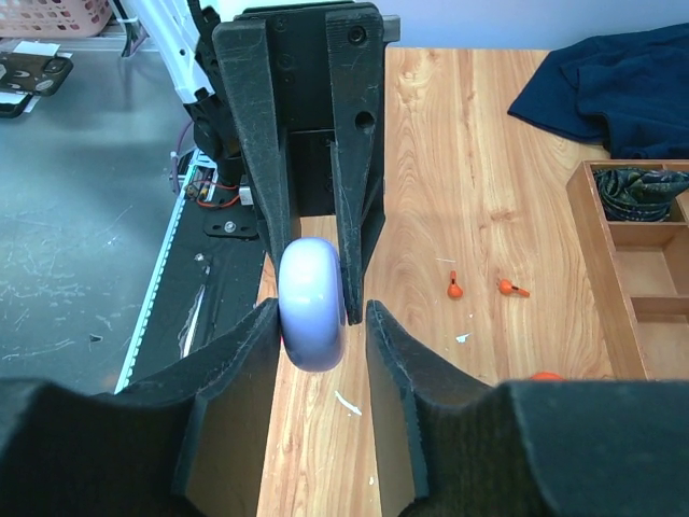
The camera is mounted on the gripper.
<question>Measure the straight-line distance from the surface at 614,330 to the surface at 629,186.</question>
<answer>Between the surface at 614,330 and the surface at 629,186, the distance is 16 cm.</answer>
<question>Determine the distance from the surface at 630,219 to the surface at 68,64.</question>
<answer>The distance of the surface at 630,219 from the surface at 68,64 is about 83 cm.</answer>
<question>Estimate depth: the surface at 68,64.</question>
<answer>The z-distance from the camera to the surface at 68,64 is 66 cm.</answer>
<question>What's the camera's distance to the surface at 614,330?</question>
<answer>The z-distance from the camera to the surface at 614,330 is 42 cm.</answer>
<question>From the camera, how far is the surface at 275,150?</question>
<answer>The picture puts the surface at 275,150 at a depth of 17 cm.</answer>
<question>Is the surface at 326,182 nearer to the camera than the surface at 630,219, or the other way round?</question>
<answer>Of the surface at 630,219 and the surface at 326,182, nearest the camera position is the surface at 326,182.</answer>
